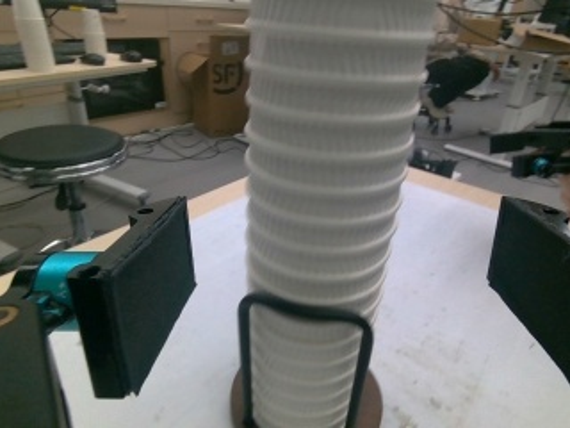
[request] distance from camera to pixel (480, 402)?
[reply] 28.4cm
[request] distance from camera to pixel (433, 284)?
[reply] 40.6cm
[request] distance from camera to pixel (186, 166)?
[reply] 230.6cm
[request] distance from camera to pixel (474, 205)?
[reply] 57.8cm
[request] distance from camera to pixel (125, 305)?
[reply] 7.2cm
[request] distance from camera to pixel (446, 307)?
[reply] 37.5cm
